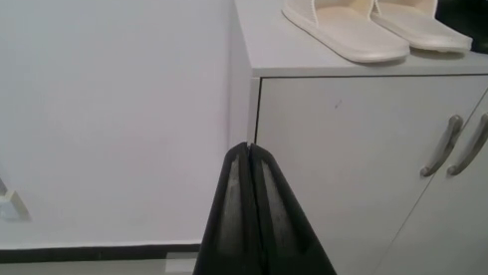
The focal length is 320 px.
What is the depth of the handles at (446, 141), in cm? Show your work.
Physical span ≈ 9.5 cm
Edges: (426, 177), (460, 117)
Span in the image = √((460 − 426)² + (177 − 117)²) = 69 px
Depth = focal length × physical span / span in the image = 320 × 9.5 / 69 = 44.1 cm
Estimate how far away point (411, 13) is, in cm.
42.4
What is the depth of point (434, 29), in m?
0.373
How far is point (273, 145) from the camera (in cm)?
41.2
